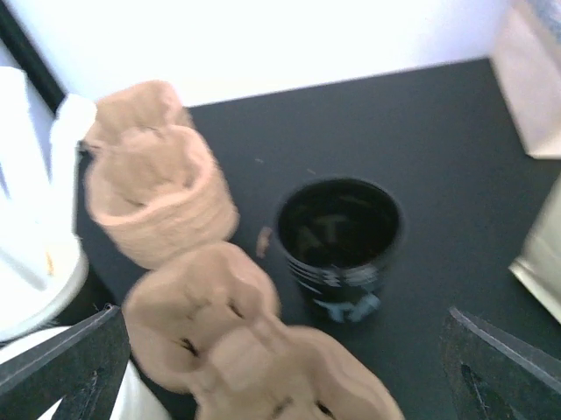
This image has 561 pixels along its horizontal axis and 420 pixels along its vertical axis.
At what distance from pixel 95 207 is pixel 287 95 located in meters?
0.40

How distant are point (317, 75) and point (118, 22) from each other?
31.4 cm

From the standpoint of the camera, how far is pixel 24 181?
223 millimetres

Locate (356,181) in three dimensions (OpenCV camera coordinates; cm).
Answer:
(5.5, -2.3, 25.4)

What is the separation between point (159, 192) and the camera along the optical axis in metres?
0.33

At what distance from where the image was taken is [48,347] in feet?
0.23

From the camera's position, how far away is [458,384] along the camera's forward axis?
0.282ft

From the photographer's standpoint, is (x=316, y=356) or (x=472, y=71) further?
(x=472, y=71)

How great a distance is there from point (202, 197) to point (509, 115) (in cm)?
42.5

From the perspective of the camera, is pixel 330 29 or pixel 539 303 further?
pixel 330 29

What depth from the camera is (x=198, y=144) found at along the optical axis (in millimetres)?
299

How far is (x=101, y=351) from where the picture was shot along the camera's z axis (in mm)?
83

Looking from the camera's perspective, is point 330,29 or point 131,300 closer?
point 131,300

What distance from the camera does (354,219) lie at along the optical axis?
274 millimetres

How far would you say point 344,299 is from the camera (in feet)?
0.76

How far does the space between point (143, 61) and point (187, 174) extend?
0.33m

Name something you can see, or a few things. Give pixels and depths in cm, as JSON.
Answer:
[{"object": "brown pulp cup carrier", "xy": [255, 351], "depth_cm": 22.2}]

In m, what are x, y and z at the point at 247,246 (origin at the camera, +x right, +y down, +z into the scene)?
(-0.035, 0.036, 0.361)
